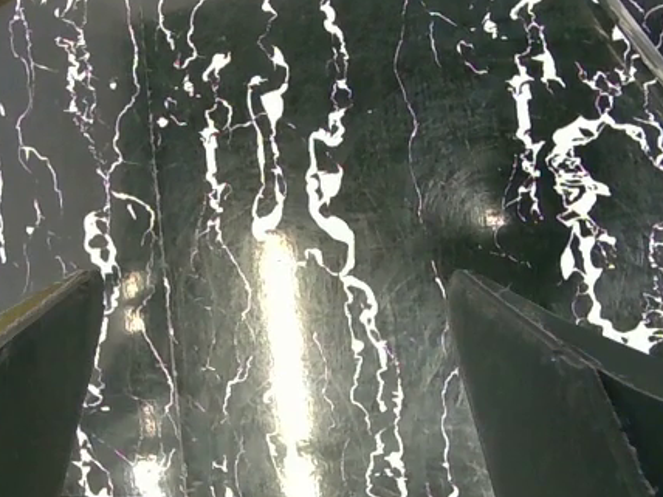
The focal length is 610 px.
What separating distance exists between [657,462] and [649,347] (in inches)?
11.14

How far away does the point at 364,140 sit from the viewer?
1.177 feet

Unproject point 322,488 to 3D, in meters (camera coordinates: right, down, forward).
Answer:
(-0.006, 0.146, 0.381)

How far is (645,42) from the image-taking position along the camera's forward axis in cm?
31.6

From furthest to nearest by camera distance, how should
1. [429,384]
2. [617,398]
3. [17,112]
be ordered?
[17,112] → [429,384] → [617,398]

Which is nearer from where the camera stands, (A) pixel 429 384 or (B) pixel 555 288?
(B) pixel 555 288

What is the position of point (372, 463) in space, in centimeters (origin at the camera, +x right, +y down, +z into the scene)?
(2.3, 12.7, 37.1)

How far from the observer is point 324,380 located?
37.6 centimetres

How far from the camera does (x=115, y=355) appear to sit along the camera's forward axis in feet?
1.369

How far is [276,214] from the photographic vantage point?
0.377m

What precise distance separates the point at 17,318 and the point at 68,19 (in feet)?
1.229

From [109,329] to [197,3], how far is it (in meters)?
0.230

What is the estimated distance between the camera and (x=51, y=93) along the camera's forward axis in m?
0.419

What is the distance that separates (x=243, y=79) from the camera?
377mm

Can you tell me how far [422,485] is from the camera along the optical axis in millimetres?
364

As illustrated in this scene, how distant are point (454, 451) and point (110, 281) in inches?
9.75

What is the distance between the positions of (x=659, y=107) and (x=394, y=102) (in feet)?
0.444

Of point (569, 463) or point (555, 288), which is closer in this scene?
point (569, 463)

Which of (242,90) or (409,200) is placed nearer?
(409,200)

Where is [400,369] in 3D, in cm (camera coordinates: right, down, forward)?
(3.9, 7.0, 36.2)

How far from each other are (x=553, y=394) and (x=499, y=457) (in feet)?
0.105

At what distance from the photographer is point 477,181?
34.3cm

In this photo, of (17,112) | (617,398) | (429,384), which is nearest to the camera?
(617,398)
